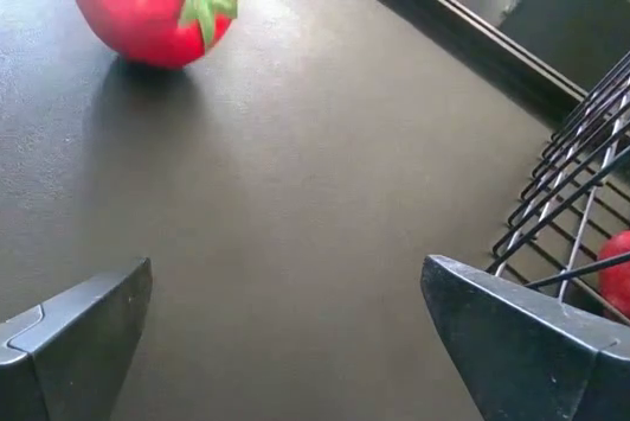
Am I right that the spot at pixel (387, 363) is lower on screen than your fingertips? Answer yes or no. Yes.
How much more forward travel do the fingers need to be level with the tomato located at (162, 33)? 63 mm.
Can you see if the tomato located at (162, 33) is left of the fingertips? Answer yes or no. Yes.
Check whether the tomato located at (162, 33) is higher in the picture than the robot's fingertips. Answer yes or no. Yes.
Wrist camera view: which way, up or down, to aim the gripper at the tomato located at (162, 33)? Up.
